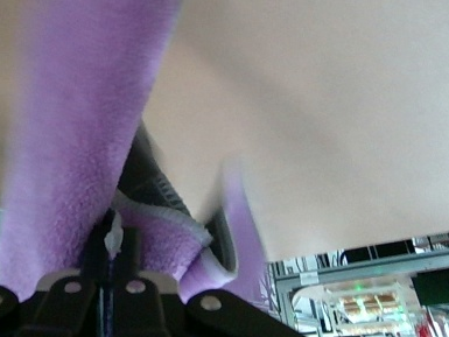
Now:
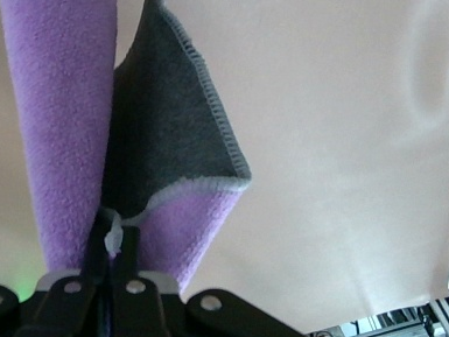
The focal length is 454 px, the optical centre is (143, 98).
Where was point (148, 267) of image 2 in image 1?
moved
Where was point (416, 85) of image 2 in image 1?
out of view
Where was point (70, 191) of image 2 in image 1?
moved
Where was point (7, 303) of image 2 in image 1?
on the gripper
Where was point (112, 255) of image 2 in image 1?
on the gripper
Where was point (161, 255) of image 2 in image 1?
moved
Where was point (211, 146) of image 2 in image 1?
moved
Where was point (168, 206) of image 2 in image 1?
moved
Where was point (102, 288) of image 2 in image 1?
on the gripper
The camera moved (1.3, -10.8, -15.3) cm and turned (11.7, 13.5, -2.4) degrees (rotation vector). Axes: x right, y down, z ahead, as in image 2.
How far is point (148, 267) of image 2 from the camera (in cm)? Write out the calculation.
In image 1: it moved, so can't triangulate
Depth ≈ 15.3 cm
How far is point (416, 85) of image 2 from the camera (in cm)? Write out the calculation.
In image 1: out of view, so can't triangulate
Depth ≈ 57.3 cm
